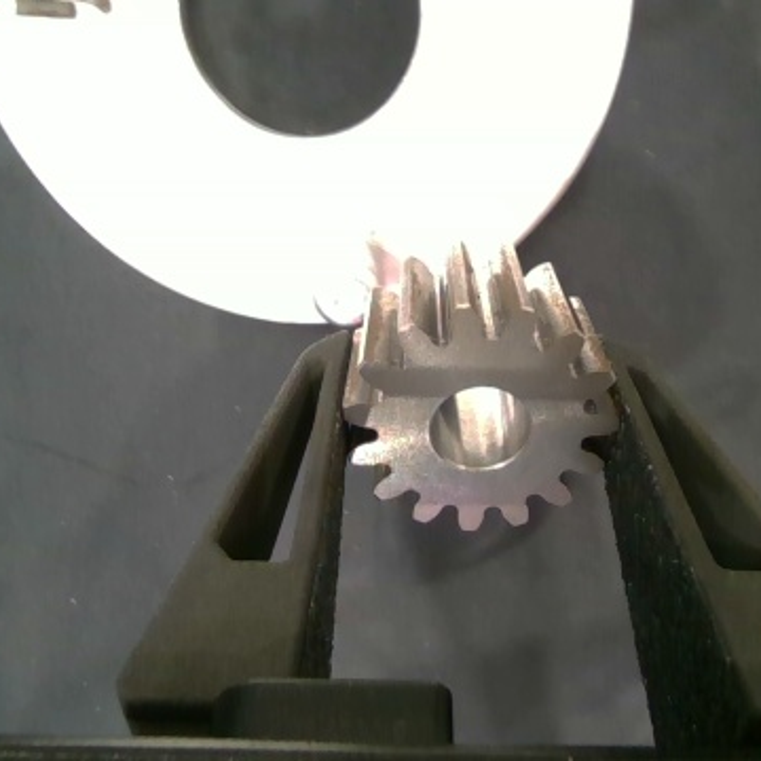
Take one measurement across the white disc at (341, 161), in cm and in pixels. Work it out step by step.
Physical size ~ 12.9 cm
Endpoints: (26, 161), (580, 161)
Size in the image = 580 - 26 = 554 px
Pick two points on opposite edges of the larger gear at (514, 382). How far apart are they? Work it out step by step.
Physical size ~ 3.9 cm
Endpoints: (346, 403), (612, 370)
Size in the image = sqrt((612 - 346)**2 + (403 - 370)**2) = 268 px
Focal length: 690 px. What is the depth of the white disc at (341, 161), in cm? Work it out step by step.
Distance = focal length * physical size / size in the image = 690 * 12.9 / 554 = 16.1 cm
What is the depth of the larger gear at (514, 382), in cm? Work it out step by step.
Distance = focal length * physical size / size in the image = 690 * 3.9 / 268 = 10.0 cm
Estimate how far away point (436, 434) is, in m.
0.107
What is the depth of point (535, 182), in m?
0.166
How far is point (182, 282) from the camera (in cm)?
17.1
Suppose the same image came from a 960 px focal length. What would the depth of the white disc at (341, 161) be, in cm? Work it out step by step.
Distance = focal length * physical size / size in the image = 960 * 12.9 / 554 = 22.4 cm
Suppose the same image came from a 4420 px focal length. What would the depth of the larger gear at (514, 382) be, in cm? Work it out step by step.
Distance = focal length * physical size / size in the image = 4420 * 3.9 / 268 = 64.3 cm
